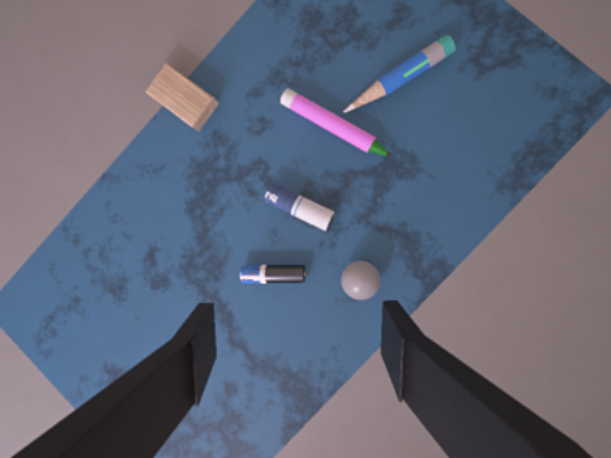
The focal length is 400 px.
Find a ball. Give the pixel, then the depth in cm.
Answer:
(360, 279), 37.3 cm

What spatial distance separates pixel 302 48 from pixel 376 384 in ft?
1.169

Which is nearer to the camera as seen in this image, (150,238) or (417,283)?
(417,283)

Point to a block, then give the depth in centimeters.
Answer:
(182, 97), 41.6 centimeters

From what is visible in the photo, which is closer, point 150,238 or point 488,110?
point 488,110

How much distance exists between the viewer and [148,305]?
17.23 inches

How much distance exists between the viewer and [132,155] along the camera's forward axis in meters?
0.443

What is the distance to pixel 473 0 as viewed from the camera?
1.317ft

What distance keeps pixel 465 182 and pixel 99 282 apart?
1.326 ft

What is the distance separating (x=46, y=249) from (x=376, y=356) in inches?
15.04

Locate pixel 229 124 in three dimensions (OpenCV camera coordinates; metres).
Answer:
(-0.082, -0.112, 0.430)

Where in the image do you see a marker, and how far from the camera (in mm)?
(333, 123), 400 mm

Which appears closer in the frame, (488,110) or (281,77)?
(488,110)

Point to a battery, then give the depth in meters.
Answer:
[299, 206], 0.398 meters

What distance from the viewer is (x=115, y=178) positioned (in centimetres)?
44.5

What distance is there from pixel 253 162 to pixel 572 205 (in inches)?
12.60

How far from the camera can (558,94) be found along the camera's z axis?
0.390 meters

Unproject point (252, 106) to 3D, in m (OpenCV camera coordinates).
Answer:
(-0.057, -0.131, 0.427)

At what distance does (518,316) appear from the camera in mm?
391

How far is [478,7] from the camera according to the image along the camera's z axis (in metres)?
0.401

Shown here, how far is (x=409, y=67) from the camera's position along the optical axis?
390mm
